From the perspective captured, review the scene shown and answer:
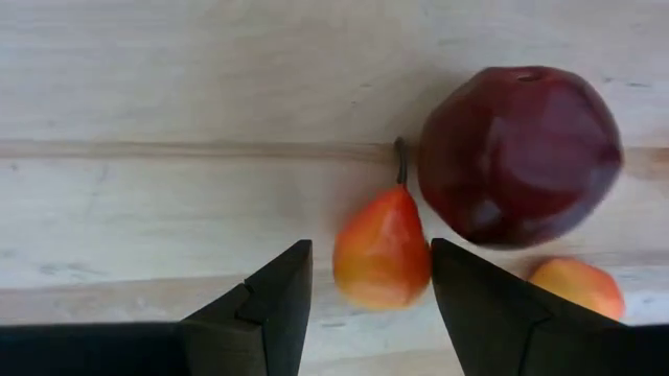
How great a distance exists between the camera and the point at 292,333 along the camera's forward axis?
7.9 centimetres

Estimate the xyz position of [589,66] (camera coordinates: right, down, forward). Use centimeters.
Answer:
(8.6, -4.3, 11.4)

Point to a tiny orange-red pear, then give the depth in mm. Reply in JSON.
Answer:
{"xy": [381, 249], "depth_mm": 98}

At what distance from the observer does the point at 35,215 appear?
0.099 meters

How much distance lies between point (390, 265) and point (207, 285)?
67mm

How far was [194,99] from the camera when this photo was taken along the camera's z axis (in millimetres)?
95

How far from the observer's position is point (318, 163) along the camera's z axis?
110 mm

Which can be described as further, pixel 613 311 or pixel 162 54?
pixel 613 311

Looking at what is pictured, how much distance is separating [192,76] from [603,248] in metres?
0.181

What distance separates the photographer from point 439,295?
96 millimetres

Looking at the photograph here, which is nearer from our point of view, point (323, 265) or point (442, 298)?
point (442, 298)

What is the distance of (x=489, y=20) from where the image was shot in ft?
0.334

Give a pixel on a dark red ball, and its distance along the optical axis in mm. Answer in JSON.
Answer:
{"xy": [518, 155], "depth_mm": 71}

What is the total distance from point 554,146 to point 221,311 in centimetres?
7.5

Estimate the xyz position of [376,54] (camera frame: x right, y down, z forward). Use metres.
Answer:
(0.012, -0.040, 0.100)

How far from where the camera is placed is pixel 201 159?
102 mm

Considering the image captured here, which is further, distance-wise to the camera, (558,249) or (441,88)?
(558,249)

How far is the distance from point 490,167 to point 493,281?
0.025 metres

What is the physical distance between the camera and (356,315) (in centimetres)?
14.0
